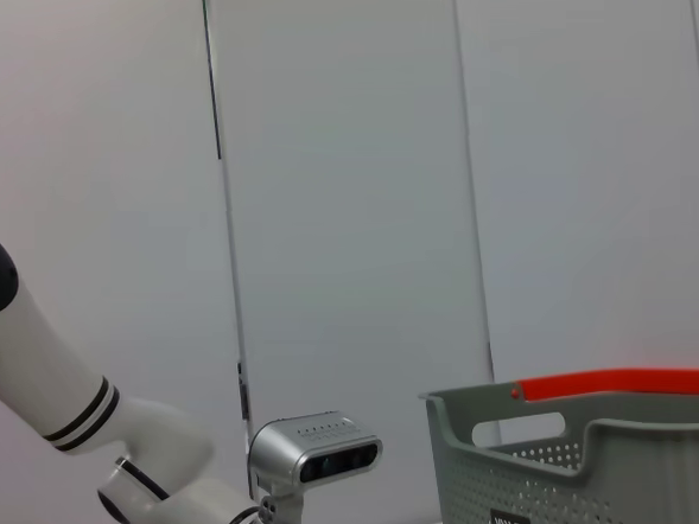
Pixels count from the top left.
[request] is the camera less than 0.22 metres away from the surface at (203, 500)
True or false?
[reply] False.
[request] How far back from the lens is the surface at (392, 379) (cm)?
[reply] Around 95.3 centimetres.
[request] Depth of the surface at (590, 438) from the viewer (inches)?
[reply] Somewhere near 17.7 inches.
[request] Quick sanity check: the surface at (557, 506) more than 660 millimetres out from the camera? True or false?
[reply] False.
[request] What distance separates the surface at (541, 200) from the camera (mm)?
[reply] Its depth is about 895 millimetres.
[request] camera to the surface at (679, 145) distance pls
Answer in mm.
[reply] I'd estimate 714 millimetres.
